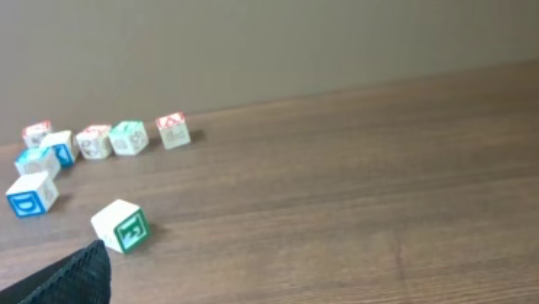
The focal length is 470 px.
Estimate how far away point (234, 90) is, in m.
0.62
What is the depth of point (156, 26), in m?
0.58
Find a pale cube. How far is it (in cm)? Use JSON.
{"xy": [119, 223], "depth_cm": 38.7}
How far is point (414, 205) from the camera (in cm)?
39.8
